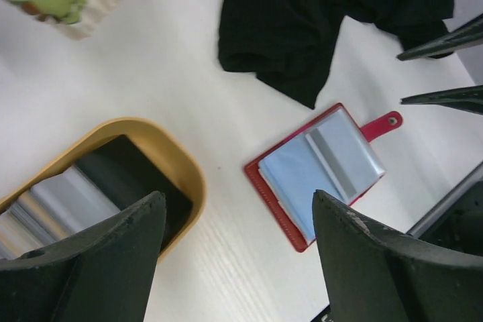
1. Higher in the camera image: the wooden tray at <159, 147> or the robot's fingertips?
the wooden tray at <159, 147>
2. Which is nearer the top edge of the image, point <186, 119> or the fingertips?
point <186, 119>
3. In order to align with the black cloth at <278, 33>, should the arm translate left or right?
right
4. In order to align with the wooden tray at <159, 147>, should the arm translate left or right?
left
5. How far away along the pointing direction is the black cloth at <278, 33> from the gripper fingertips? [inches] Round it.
9 inches
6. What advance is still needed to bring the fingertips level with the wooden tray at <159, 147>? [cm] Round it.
9 centimetres
